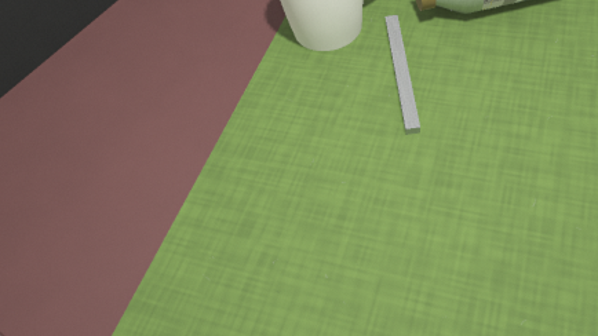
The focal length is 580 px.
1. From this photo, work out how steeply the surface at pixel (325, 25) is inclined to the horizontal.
85°
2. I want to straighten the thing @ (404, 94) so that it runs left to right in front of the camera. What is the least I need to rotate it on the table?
88°
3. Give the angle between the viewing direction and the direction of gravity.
37°
